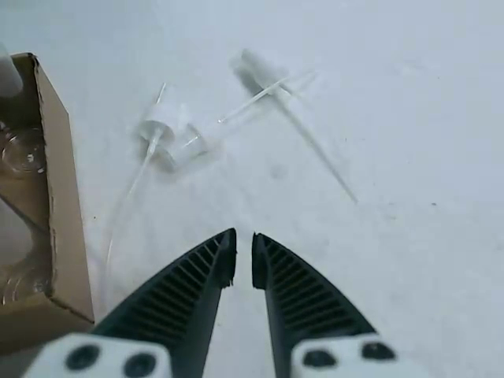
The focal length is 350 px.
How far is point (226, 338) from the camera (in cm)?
19.4
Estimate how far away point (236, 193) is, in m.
0.235
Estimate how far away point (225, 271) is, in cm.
12.5
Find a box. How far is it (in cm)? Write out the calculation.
Location: (59, 181)
Endpoints: (47, 78), (47, 340)
Span in the image = 340 - 78 = 262 px
True span ≈ 15.7 cm
Depth = focal length × true span / span in the image = 350 × 15.7 / 262 = 21.0 cm
